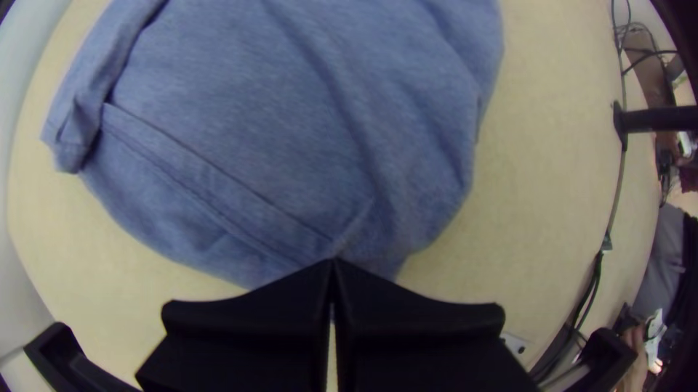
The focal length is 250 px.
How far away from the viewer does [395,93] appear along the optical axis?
0.389 feet

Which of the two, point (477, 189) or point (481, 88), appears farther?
point (477, 189)

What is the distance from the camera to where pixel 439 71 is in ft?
0.358

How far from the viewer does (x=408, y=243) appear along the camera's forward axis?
12.7 cm

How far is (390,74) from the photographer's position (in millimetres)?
118

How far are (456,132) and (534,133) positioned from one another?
3.58 inches

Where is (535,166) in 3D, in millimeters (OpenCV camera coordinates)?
(148, -25, 136)

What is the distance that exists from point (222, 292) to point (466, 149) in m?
0.162

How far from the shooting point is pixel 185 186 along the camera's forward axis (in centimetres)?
12.6

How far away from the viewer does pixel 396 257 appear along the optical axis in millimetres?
130

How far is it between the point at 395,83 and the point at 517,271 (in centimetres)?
15.5

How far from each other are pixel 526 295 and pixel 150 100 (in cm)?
31.1

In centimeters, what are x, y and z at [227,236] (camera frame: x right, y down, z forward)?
(-5.6, 1.9, 12.7)

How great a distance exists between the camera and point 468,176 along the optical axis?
115 millimetres

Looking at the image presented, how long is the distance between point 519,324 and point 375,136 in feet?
0.640

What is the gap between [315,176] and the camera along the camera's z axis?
5.06 inches

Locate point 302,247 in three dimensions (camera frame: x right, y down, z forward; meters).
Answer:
(-0.015, 0.024, 0.129)

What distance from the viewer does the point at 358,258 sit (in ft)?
0.417

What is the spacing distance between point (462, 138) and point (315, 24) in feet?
0.330

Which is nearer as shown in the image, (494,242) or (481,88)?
(481,88)
